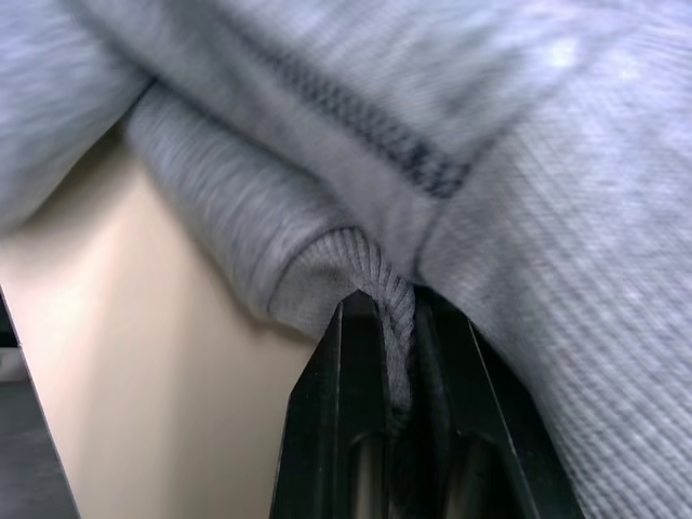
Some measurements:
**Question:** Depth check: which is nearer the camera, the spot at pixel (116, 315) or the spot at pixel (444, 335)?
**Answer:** The spot at pixel (444, 335).

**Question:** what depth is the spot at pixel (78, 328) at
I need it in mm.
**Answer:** Around 118 mm.

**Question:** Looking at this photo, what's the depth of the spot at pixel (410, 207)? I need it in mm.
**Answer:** Around 66 mm.

